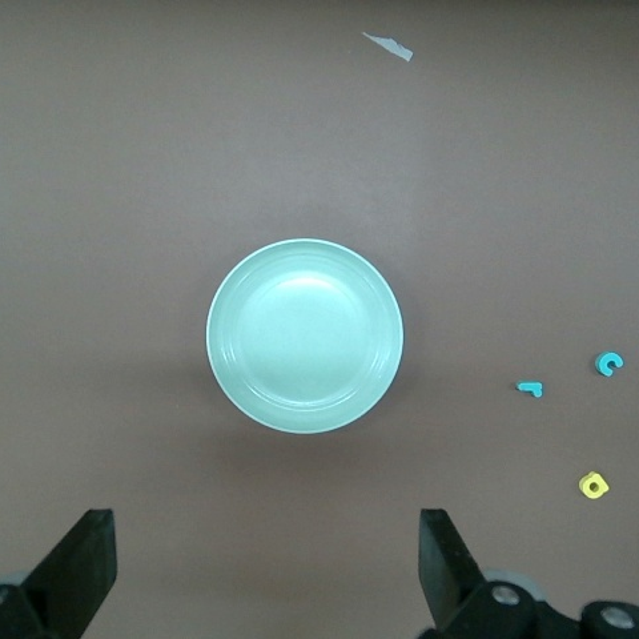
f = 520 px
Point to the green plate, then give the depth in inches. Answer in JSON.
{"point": [305, 274], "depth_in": 20.9}

